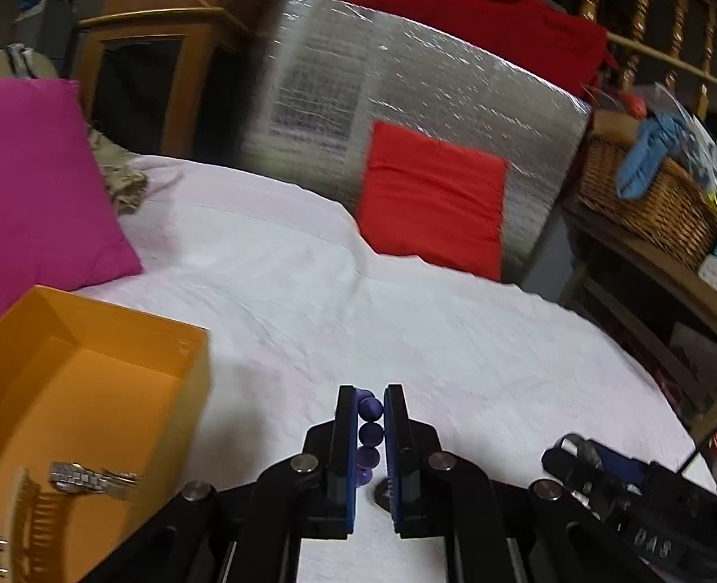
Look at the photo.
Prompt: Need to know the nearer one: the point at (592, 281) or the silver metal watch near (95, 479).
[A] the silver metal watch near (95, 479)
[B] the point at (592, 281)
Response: A

